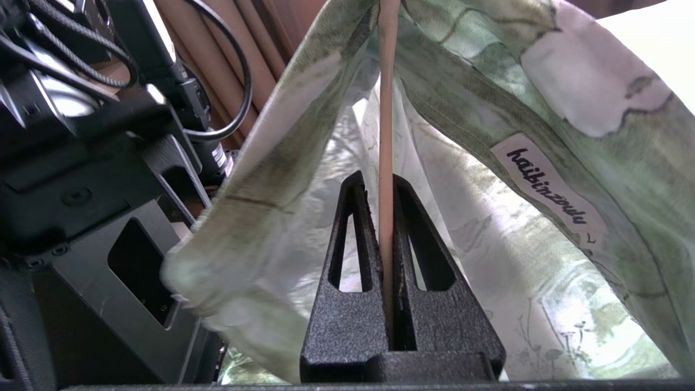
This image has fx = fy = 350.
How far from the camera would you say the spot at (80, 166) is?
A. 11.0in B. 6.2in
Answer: B. 6.2in
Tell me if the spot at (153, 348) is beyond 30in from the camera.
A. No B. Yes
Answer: A. No
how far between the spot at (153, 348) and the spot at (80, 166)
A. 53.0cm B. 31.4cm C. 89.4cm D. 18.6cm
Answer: B. 31.4cm
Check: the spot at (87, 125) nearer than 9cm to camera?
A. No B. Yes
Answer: A. No
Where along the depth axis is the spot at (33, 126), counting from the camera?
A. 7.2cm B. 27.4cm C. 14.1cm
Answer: C. 14.1cm
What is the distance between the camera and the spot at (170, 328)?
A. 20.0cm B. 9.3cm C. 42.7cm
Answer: C. 42.7cm
